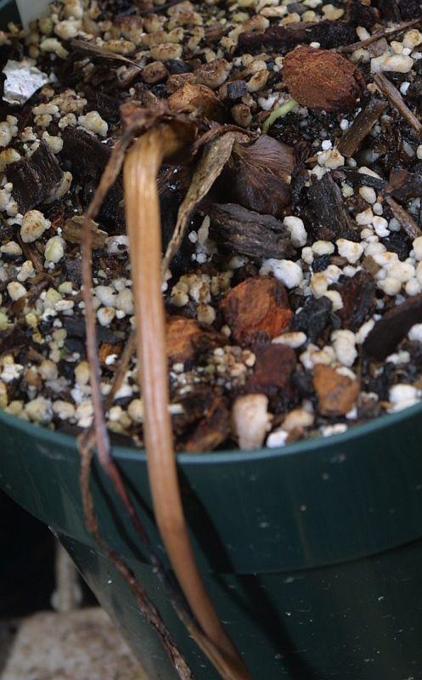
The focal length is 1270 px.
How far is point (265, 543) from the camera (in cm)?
27.2
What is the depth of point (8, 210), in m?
0.333
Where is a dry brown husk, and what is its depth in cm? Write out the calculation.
Position in the image: (261, 175)
Opposite edges: (261, 135), (261, 213)
Apparent size = 213 - 135 = 78 px
Real size ≈ 2.0 cm
Distance from the camera = focal length · real size / apparent size = 1270 · 2.0 / 78 = 32.6 cm
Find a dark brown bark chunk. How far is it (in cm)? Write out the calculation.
Position in the image: (298, 36)
Opposite edges: (239, 42), (355, 31)
Apparent size = √((355 - 239)² + (42 - 31)²) = 117 px
Real size ≈ 3.3 cm
Distance from the camera = focal length · real size / apparent size = 1270 · 3.3 / 117 = 35.8 cm
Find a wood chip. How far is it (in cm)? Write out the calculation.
Position in the image: (250, 232)
Opposite edges: (206, 211), (293, 250)
Apparent size = √((293 - 206)² + (250 - 211)²) = 95 px
Real size ≈ 2.3 cm
Distance from the camera = focal length · real size / apparent size = 1270 · 2.3 / 95 = 30.7 cm
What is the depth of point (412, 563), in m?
0.292
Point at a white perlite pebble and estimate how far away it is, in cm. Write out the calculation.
Position in the image: (250, 420)
Opposite edges: (250, 450), (252, 394)
Apparent size = √((252 - 250)² + (450 - 394)²) = 56 px
Real size ≈ 1.2 cm
Distance from the camera = focal length · real size / apparent size = 1270 · 1.2 / 56 = 27.2 cm
